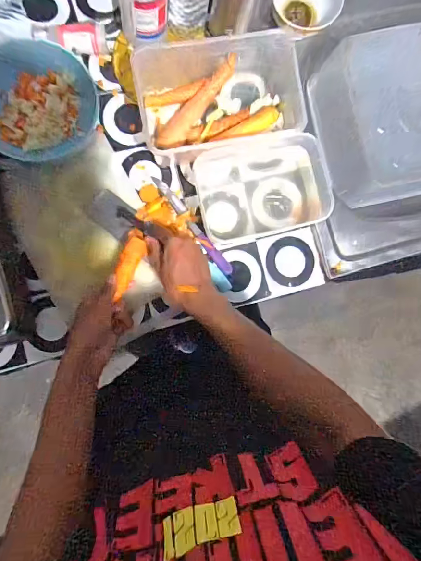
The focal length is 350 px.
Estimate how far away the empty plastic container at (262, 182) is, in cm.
56.3
